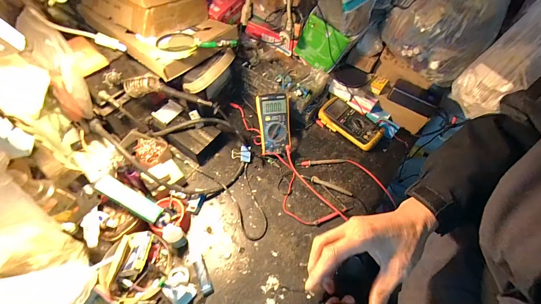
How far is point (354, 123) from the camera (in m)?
0.756
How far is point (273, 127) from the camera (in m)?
0.697
